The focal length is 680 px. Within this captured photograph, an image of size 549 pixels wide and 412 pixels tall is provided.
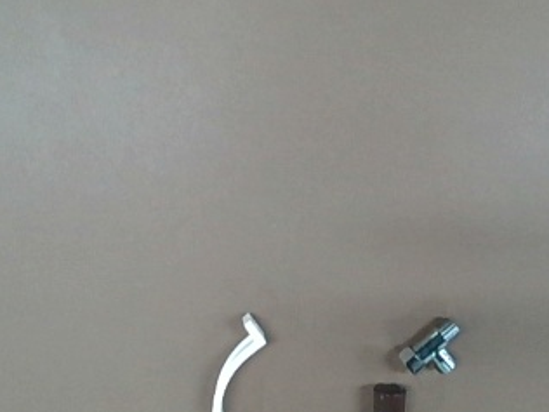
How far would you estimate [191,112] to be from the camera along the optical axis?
1.944 ft

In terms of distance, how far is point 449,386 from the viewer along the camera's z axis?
2.013ft

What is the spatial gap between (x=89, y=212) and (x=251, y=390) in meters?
0.215

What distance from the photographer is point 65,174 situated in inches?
23.46

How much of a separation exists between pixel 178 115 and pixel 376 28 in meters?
0.188

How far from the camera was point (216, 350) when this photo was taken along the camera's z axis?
0.609 m

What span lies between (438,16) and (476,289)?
24.7 centimetres

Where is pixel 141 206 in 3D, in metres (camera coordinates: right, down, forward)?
(-0.116, 0.000, 0.598)

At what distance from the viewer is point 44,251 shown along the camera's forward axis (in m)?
0.601

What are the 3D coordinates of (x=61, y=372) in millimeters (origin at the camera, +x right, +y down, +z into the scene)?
(-190, 150, 609)

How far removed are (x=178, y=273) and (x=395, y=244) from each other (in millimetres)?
196

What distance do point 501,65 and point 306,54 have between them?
0.174 metres

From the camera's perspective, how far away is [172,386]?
0.611 metres

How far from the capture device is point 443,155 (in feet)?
1.960

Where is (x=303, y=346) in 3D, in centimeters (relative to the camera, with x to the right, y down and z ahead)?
(2.7, 12.8, 60.9)

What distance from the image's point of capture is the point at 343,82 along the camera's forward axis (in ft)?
1.941

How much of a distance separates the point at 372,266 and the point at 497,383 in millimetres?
163

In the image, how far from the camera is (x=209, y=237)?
601 millimetres
